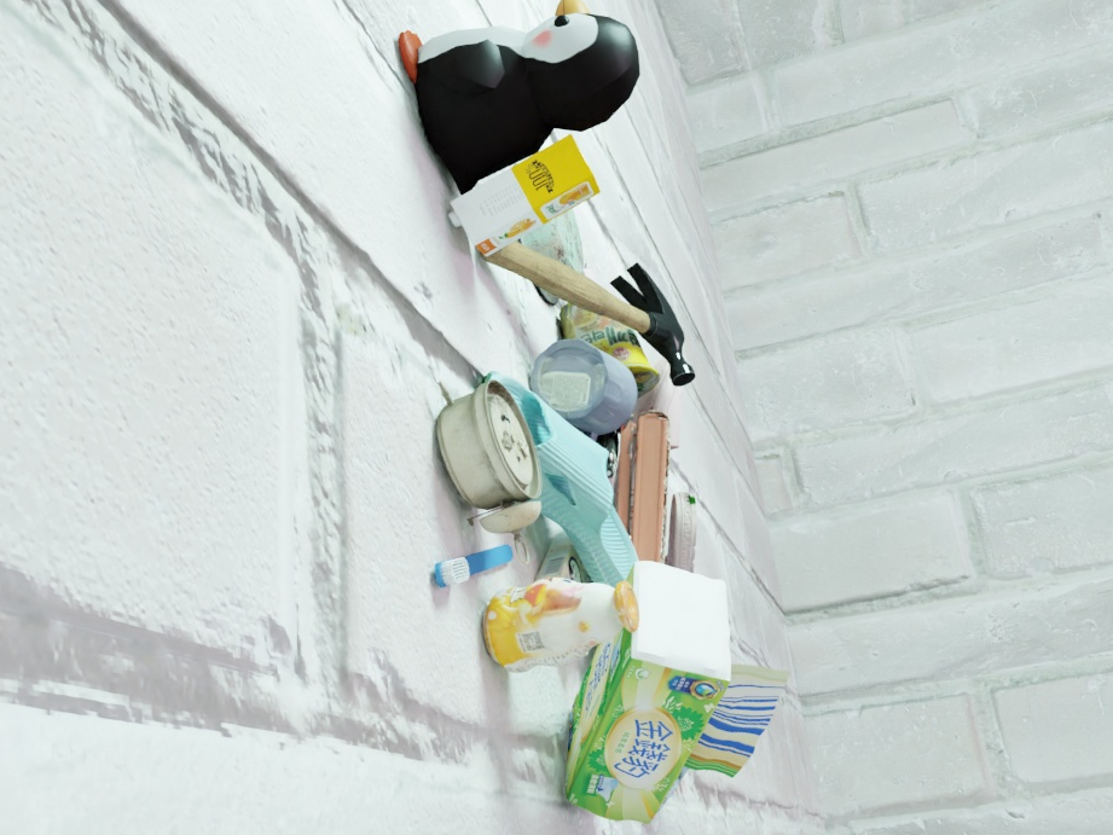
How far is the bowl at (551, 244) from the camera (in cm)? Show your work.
Edge pixels: (532, 228), (560, 303)
True span parallel to the image plane: about 8.7 cm
Span in the image = sqrt((560 - 532)^2 + (303 - 228)^2) = 80 px
Focal length: about 1110 px
Distance from the camera = focal length * true span / span in the image = 1110 * 8.7 / 80 = 120.7 cm
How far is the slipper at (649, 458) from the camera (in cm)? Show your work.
Edge pixels: (662, 360), (649, 557)
True span parallel to the image plane: about 22.3 cm
Span in the image = sqrt((662 - 649)^2 + (557 - 360)^2) = 197 px
Distance from the camera = focal length * true span / span in the image = 1110 * 22.3 / 197 = 125.6 cm
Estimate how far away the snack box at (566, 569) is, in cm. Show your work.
Edge pixels: (556, 529), (573, 660)
True span parallel to the image plane: about 12.1 cm
Span in the image = sqrt((573 - 556)^2 + (660 - 529)^2) = 132 px
Distance from the camera = focal length * true span / span in the image = 1110 * 12.1 / 132 = 101.8 cm
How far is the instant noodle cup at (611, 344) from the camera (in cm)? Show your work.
Edge pixels: (561, 307), (659, 381)
True span parallel to the image plane: about 13.5 cm
Span in the image = sqrt((659 - 561)^2 + (381 - 307)^2) = 123 px
Distance from the camera = focal length * true span / span in the image = 1110 * 13.5 / 123 = 121.8 cm
